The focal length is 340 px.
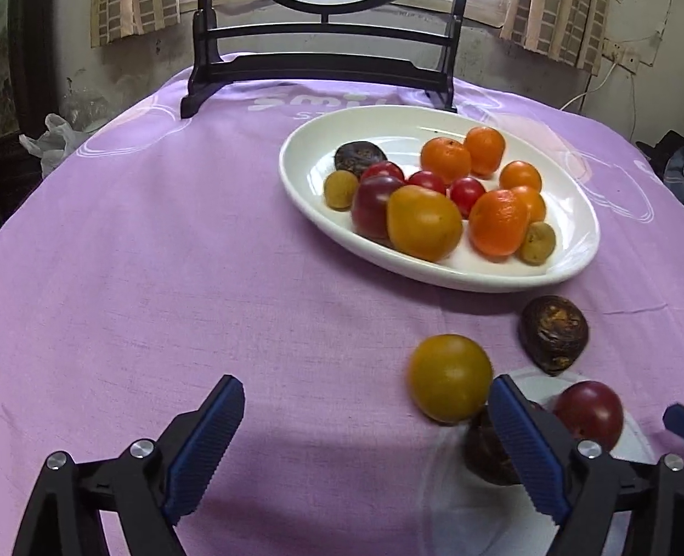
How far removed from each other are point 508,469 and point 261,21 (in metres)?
1.178

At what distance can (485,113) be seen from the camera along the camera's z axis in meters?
0.410

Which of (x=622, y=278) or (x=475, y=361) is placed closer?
(x=475, y=361)

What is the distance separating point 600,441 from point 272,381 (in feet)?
0.512

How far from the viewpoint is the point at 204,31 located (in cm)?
34.7

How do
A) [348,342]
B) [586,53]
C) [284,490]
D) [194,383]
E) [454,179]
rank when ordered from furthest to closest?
[586,53] > [454,179] > [348,342] > [194,383] > [284,490]

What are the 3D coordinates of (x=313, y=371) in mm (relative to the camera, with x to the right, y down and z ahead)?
(-14, 45, 157)

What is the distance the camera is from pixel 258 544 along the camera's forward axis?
4.00 inches

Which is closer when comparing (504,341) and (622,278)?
(504,341)

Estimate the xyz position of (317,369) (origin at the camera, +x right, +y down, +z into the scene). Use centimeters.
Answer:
(-1.2, 4.4, 15.8)

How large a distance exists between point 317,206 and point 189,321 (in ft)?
0.371

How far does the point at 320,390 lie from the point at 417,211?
0.097 meters

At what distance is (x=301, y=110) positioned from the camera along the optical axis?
360 mm

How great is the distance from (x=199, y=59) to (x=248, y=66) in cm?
7.3

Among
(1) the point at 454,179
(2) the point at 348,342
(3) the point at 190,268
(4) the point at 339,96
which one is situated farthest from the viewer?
(4) the point at 339,96

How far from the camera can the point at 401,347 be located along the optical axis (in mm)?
168

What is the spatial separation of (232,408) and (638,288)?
0.315 metres

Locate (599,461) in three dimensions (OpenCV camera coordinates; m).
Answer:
(0.063, 0.045, 0.056)

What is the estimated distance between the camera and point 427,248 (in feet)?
0.517

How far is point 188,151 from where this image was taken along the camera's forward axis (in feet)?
0.957

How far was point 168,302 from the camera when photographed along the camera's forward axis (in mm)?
178

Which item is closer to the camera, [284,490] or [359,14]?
[284,490]

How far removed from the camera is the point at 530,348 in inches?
6.31
